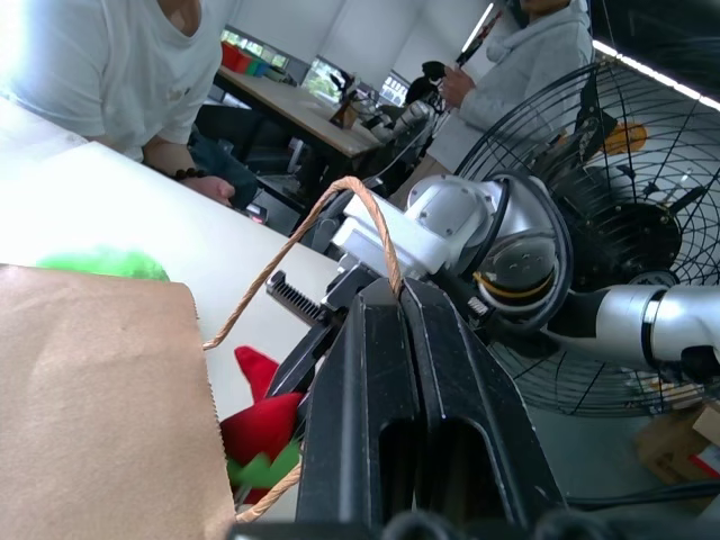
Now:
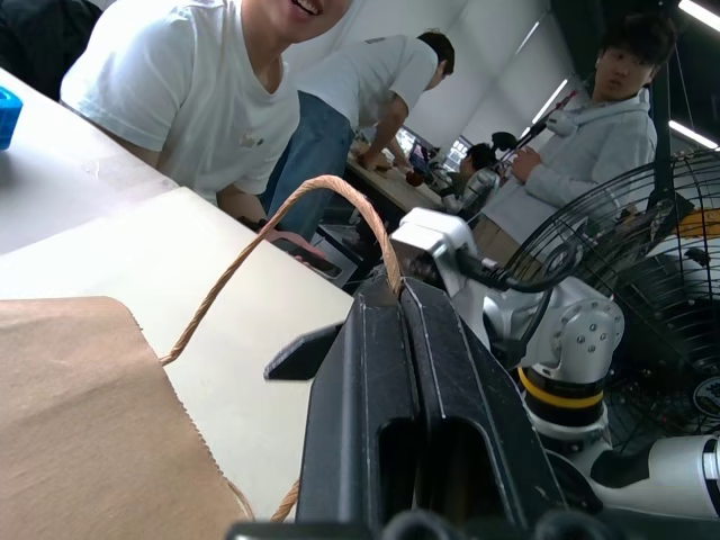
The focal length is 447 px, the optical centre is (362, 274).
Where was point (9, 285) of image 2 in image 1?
out of view
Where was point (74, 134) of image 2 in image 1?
out of view
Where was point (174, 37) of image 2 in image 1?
out of view
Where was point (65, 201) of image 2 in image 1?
out of view
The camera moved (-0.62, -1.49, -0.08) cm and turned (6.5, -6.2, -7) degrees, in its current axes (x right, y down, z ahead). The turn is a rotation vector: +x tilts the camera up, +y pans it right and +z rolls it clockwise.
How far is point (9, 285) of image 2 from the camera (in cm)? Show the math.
Match in image 1: out of view, so can't triangulate
Depth by eye ≈ 30.0 cm
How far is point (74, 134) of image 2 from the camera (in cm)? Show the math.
Match in image 1: out of view, so can't triangulate
Depth by eye ≈ 58.8 cm
